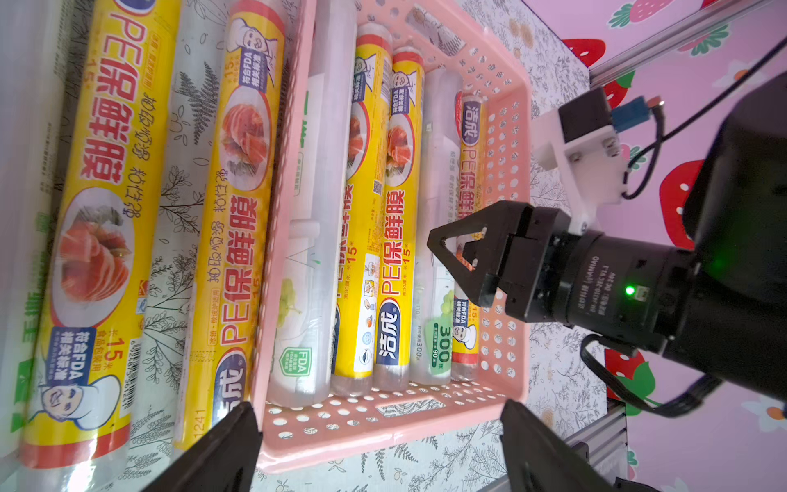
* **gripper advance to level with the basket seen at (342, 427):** 4.8 cm
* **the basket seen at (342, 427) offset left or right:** left: 2.7 cm
